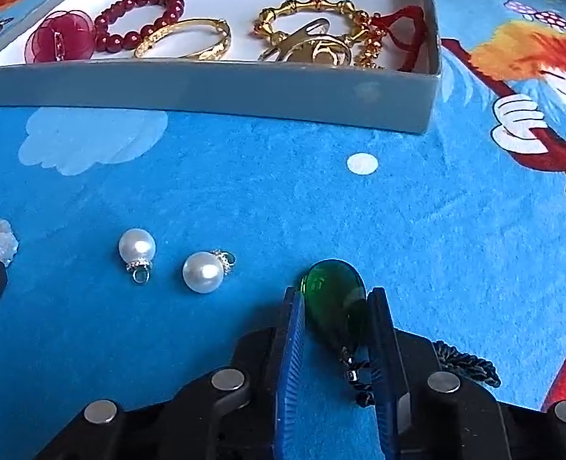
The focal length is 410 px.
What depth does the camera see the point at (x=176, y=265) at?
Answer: I'd estimate 14.8 cm.
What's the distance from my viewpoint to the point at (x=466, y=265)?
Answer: Looks like 13.7 cm.
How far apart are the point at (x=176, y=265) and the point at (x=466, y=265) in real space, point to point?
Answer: 10.4 cm
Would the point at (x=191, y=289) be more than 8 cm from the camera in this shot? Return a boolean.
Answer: true
